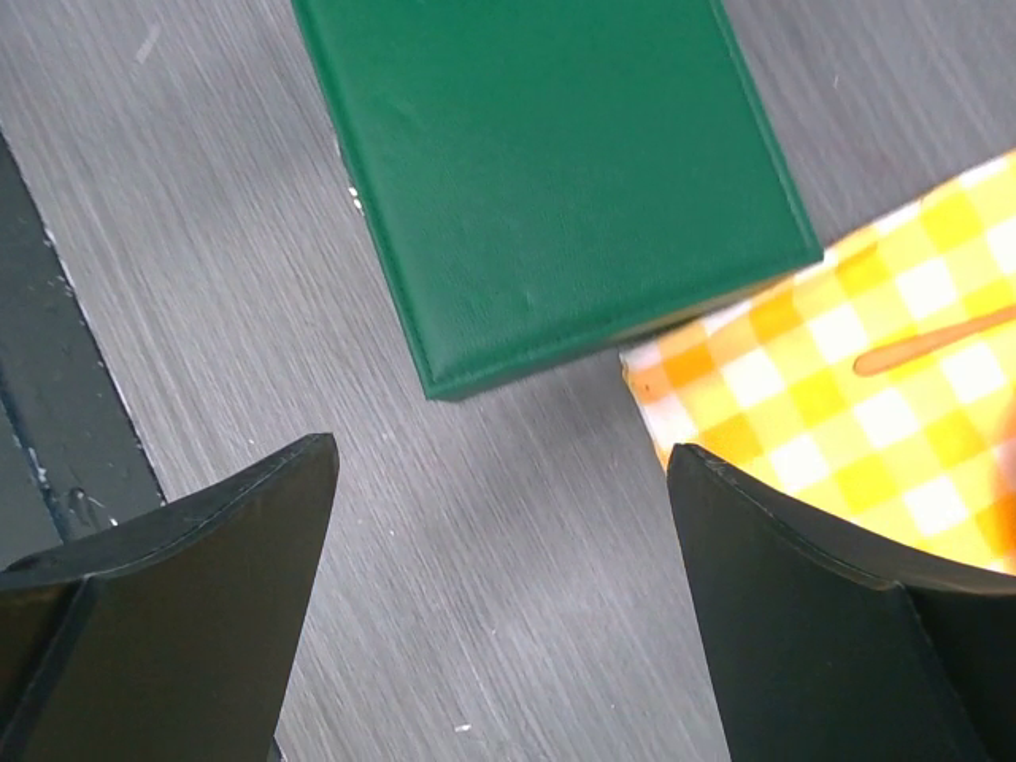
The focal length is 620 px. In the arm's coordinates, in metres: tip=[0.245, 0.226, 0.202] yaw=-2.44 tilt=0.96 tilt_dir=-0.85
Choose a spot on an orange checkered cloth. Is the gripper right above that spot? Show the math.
Orange checkered cloth: pixel (905, 451)
Spot straight below the gripper: (516, 442)
Offset right in the image ≈ 0.203 m
Offset up in the image ≈ -0.004 m
Image right, in the arm's axes = (cos(yaw), sin(yaw)) = (cos(-2.44), sin(-2.44)) = (-0.764, -0.645)
Image up, in the arm's axes = (-sin(yaw), cos(yaw)) = (0.645, -0.764)
Move = offset right * image right + offset up * image up = 0.203 * (-0.764, -0.645) + (-0.004) * (0.645, -0.764) = (-0.158, -0.128) m
Goal = tip + move = (0.245, 0.226) + (-0.158, -0.128) = (0.087, 0.098) m
Length of the move = sqrt((-0.158)^2 + (-0.128)^2) = 0.203 m
Lined up (within 0.02 m)? 0.203 >= 0.02, so no
